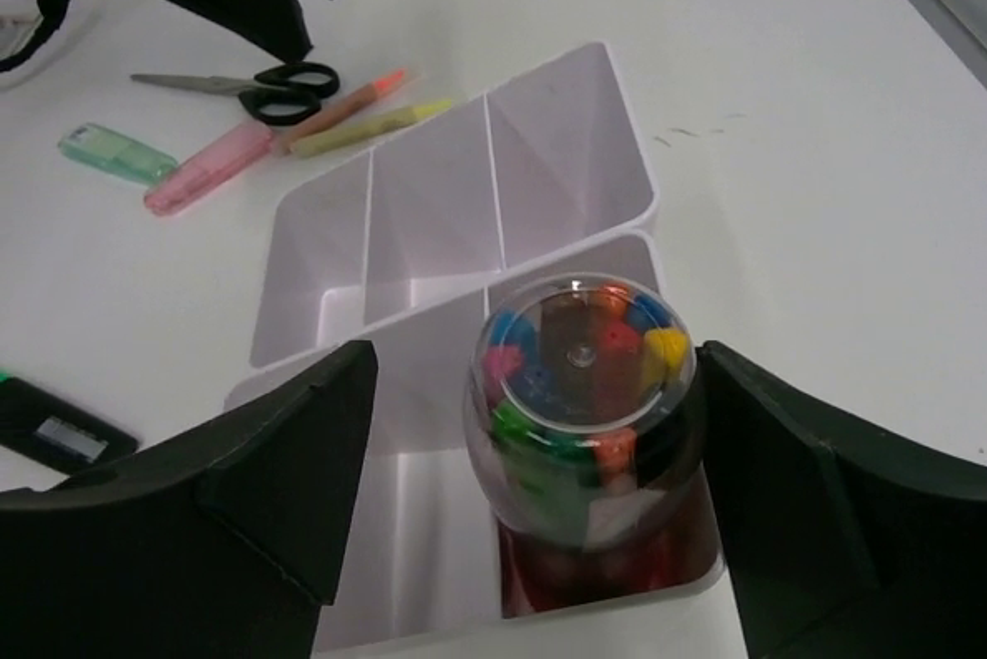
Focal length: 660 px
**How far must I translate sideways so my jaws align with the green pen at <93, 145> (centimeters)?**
28 to the left

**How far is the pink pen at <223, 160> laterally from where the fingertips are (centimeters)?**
19 to the left

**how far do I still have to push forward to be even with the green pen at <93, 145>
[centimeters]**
24

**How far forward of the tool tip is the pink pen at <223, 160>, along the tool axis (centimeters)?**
23

